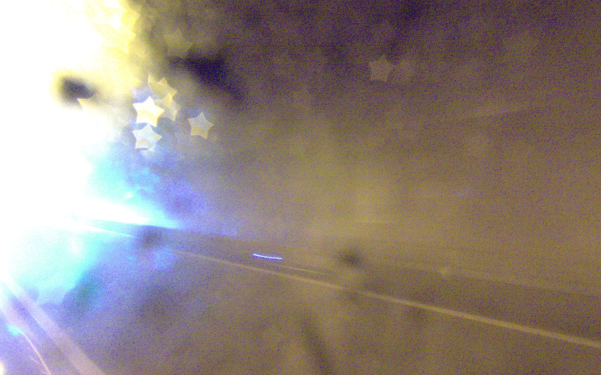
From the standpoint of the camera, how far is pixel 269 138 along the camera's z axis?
8660 millimetres

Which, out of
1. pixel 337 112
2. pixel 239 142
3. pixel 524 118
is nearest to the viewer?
pixel 524 118

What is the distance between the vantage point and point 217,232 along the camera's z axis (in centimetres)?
1001

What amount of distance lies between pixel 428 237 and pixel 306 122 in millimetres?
3719

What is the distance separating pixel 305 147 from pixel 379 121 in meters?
1.99

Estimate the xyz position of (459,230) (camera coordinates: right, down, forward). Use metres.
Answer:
(2.68, 0.70, 5.56)

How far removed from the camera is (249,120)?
9037 mm

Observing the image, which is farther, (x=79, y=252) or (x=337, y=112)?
(x=79, y=252)

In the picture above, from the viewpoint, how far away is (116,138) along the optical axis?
15.4m

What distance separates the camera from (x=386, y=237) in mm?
6421

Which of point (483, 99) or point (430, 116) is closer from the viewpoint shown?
point (483, 99)

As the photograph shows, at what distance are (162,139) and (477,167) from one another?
1095cm

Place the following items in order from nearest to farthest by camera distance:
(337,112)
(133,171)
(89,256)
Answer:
(337,112), (89,256), (133,171)

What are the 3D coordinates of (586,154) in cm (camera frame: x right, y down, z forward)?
(395, -44, 457)

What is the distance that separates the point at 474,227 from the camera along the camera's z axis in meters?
5.41

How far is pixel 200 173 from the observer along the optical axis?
1103 centimetres

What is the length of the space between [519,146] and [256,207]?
6.19 metres

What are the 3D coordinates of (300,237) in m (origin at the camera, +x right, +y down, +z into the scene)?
(-0.01, 1.16, 7.81)

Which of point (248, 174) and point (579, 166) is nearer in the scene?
point (579, 166)

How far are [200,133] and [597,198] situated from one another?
978cm

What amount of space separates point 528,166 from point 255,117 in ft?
20.6

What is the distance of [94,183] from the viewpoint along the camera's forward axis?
19.0 metres

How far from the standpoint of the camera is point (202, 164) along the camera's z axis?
10.9 metres
